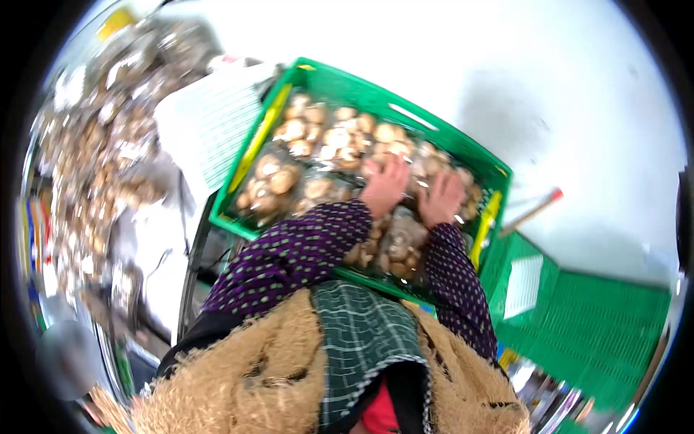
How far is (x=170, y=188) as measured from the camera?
43.2 cm

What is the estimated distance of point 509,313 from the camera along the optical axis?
4.372ft

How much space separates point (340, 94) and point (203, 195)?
0.416 metres

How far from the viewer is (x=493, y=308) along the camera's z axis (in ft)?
2.576

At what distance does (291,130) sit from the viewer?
455mm

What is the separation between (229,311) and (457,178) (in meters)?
0.542

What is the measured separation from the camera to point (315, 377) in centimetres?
12.6

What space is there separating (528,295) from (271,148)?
193.2cm

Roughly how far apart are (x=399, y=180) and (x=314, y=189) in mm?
187

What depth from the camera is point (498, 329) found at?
3.889 ft

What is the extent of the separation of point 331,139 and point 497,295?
0.909 meters

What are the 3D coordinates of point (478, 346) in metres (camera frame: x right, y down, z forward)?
(0.182, 0.181, 0.252)

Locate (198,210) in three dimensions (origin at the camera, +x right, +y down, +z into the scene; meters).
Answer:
(-0.365, -0.029, 0.424)

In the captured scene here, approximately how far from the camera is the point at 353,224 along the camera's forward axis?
15.28 inches

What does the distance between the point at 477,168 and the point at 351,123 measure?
0.353 metres

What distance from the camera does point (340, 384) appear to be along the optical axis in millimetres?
151

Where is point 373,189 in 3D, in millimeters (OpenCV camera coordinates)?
(38, -66, 441)

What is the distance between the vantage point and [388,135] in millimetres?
493
